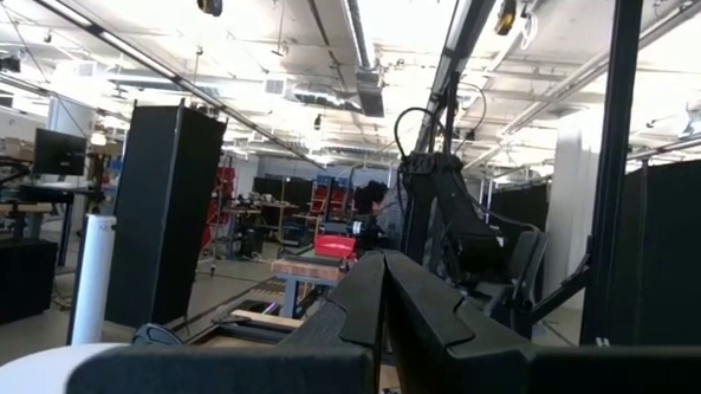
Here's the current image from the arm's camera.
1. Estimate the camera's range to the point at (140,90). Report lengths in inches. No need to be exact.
201
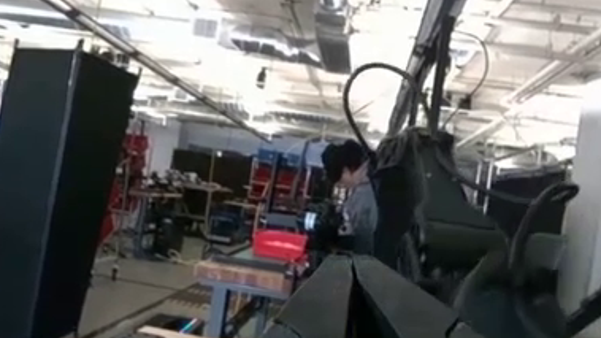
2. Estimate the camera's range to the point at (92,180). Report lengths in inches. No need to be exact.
126
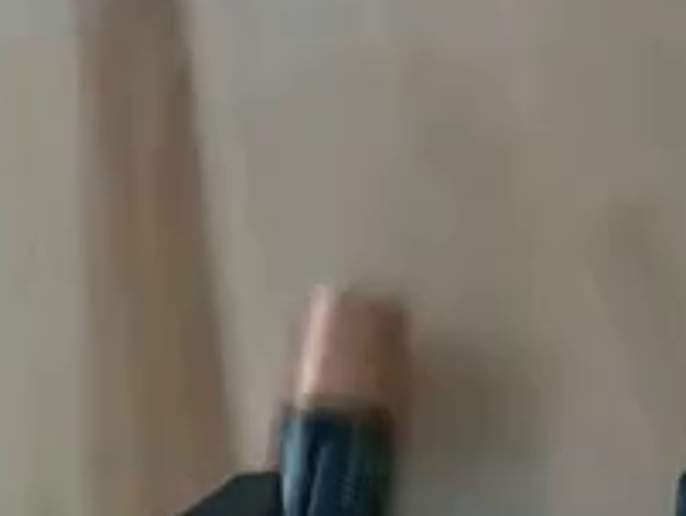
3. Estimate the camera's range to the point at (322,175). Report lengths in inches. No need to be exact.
6
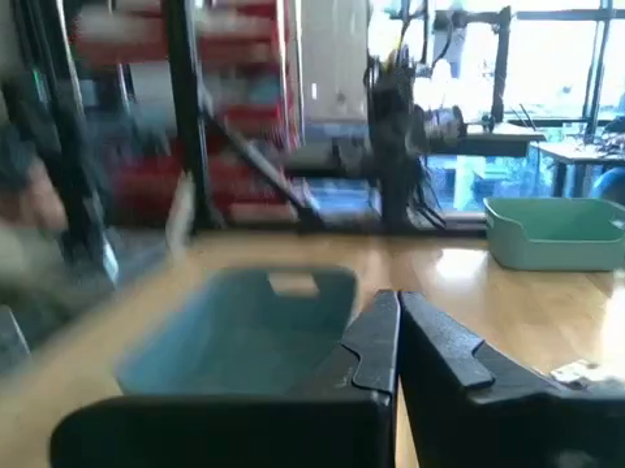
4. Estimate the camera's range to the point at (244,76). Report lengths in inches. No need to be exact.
115
